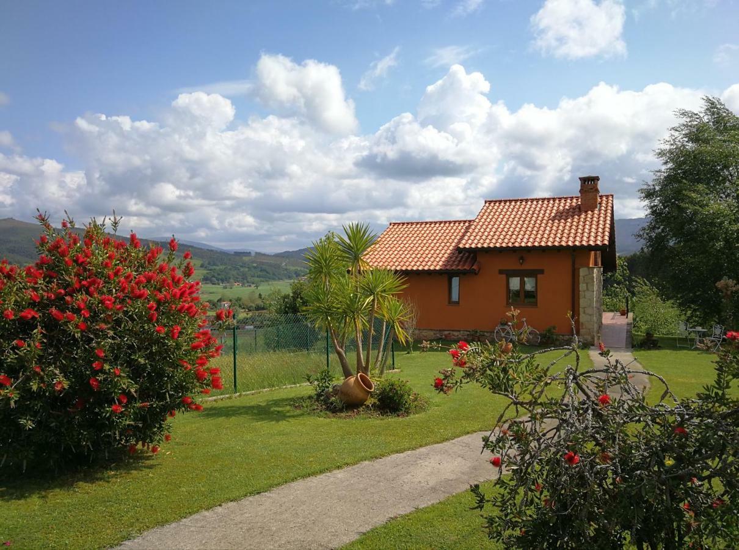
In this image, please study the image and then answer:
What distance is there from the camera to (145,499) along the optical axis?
5.66 metres

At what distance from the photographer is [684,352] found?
1700cm

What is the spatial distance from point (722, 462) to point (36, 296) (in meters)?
6.43

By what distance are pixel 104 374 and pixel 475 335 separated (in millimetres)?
15581

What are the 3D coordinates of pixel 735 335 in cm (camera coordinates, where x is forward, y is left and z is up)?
(322, -222, -36)

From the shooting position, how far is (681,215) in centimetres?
2275

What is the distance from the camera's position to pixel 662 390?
10.8m

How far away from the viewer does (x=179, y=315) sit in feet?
22.1

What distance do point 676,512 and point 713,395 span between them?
2.50 ft

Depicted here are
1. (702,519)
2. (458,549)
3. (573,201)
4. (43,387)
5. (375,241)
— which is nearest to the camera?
(702,519)

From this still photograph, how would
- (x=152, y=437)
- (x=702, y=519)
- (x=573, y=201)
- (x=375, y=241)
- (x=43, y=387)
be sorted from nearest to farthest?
(x=702, y=519)
(x=43, y=387)
(x=152, y=437)
(x=375, y=241)
(x=573, y=201)

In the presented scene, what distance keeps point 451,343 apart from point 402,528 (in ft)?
50.9

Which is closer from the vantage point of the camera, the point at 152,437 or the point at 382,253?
the point at 152,437

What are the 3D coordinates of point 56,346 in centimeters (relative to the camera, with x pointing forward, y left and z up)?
(613, 361, -82)

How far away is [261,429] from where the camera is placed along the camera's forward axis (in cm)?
847

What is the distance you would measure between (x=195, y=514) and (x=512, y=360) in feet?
12.0

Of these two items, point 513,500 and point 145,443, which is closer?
point 513,500

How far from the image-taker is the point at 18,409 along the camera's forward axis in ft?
19.0

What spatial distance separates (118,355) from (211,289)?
56.8m

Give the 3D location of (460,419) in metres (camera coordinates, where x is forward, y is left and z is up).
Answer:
(8.84, -1.52, -2.40)

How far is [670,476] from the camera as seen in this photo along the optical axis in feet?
9.82

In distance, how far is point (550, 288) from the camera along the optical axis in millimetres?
18766

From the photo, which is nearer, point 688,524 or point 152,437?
point 688,524
